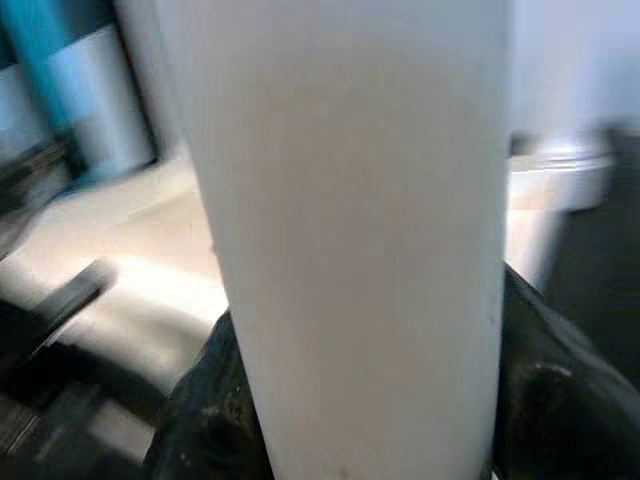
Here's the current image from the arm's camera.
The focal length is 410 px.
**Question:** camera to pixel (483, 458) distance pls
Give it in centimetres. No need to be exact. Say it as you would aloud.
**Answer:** six centimetres

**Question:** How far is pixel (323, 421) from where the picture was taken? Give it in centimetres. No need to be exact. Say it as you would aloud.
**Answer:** six centimetres

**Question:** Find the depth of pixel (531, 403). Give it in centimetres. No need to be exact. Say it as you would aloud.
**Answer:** six centimetres

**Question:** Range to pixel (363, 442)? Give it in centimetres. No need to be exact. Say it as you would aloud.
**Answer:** six centimetres

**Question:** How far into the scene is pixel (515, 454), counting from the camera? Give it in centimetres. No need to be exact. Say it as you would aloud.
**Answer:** six centimetres

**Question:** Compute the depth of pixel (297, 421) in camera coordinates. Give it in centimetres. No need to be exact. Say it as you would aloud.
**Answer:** six centimetres

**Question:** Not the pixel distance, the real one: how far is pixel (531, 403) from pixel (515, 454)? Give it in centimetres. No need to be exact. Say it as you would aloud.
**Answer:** one centimetre

